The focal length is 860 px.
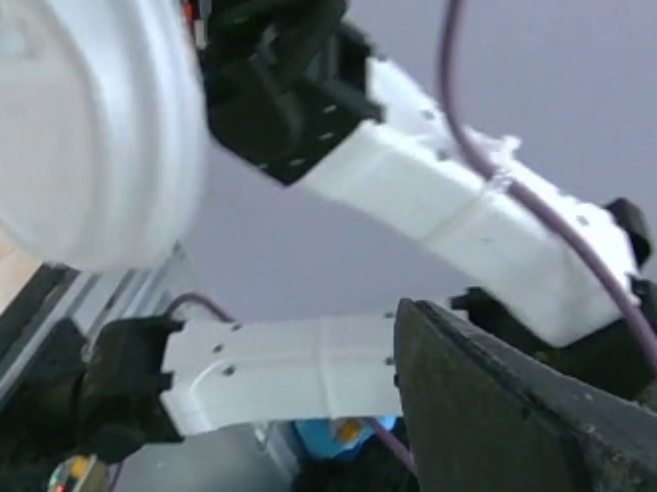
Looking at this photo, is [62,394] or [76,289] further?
[76,289]

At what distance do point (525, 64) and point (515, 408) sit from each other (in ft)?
2.359

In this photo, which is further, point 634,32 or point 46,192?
point 634,32

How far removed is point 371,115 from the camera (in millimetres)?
385

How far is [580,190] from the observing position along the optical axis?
0.851 meters

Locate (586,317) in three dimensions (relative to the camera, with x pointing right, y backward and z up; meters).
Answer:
(0.126, -0.468, -0.035)

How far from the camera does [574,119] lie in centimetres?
81.0

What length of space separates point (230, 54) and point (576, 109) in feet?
1.720

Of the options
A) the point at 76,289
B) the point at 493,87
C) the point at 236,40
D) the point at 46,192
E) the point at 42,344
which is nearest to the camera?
the point at 46,192

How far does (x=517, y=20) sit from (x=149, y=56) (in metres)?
0.665

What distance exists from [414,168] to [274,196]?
0.480m

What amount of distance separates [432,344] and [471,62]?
688 mm

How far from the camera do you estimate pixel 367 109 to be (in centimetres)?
38.4

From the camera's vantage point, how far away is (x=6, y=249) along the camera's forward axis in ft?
2.212

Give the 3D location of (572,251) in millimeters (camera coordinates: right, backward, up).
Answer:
(115, -450, -2)

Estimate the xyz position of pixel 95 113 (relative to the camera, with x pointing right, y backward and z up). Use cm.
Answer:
(-4.2, -14.9, 2.4)

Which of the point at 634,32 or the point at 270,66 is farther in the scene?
the point at 634,32

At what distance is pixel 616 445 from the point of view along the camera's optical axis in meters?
0.091

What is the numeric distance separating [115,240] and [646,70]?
0.698 metres

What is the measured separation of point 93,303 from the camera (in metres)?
0.758

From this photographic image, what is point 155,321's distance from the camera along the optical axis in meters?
0.598

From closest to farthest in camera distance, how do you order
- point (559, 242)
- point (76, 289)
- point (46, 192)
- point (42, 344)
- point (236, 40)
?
point (46, 192) → point (236, 40) → point (559, 242) → point (42, 344) → point (76, 289)

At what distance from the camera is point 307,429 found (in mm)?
1018
